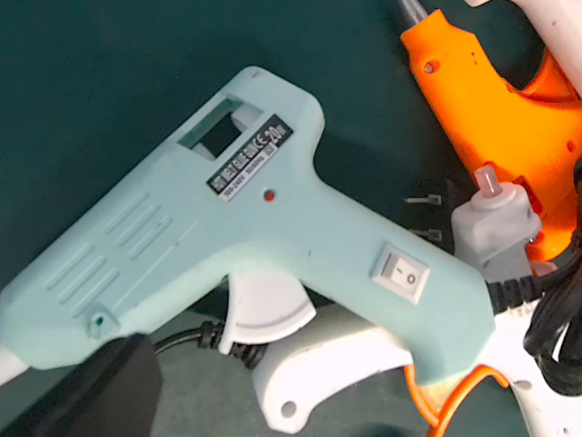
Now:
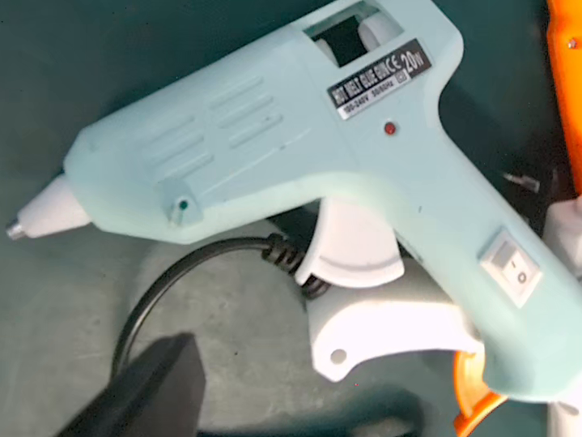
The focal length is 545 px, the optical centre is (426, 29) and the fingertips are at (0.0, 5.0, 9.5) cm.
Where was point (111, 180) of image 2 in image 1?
[34, 323]
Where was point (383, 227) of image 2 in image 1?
[288, 280]
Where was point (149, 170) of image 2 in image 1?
[64, 303]
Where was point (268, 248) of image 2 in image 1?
[199, 336]
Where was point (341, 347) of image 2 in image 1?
[289, 399]
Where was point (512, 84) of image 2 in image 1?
[396, 120]
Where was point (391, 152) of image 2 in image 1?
[274, 214]
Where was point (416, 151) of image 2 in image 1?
[296, 205]
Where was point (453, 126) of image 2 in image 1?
[337, 174]
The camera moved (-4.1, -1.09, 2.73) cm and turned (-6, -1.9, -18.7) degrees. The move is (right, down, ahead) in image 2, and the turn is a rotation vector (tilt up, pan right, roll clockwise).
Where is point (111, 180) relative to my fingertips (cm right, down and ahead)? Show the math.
Same point in image 1: (34, 323)
Lens distortion: small
Corrected for the turn = (34, 323) rotated by (6, 1.9, 18.7) degrees = (14, 121)
Disparity in x = 14 - 111 = -97 px
Pixels from centre = 14 - 426 = -412 px
Depth = (focal length · move right - pixels from centre · move ahead) / disparity = (545 · (-4.1) - (-412) · 2.73) / (-97) = (-2234.5 - (-1124.76)) / (-97) = -1109.74 / (-97) = 11.4 cm
Right of the camera ≈ -6.6 cm
Down from the camera ≈ 2.9 cm
Offset = (right, down, depth) - fingertips = (-6.6, 2.9, 11.4) - (0.0, 5.0, 9.5) = (-6.6, -2.1, 1.9) cm
Between the fingers? no
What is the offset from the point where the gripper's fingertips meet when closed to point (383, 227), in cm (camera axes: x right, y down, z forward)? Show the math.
Same point in image 1: (288, 280)
Lens distortion: small
Corrected for the turn = (288, 280) rotated by (6, 1.9, 18.7) degrees = (251, 162)
Disparity in x = 251 - 383 = -132 px
Pixels from centre = 251 - 426 = -175 px
Depth = (focal length · move right - pixels from centre · move ahead) / disparity = (545 · (-4.1) - (-175) · 2.73) / (-132) = (-2234.5 - (-477.75)) / (-132) = -1756.75 / (-132) = 13.3 cm
Right of the camera ≈ -1.0 cm
Down from the camera ≈ 4.5 cm
Offset = (right, down, depth) - fingertips = (-1.0, 4.5, 13.3) - (0.0, 5.0, 9.5) = (-1.0, -0.5, 3.8) cm
Between the fingers? no
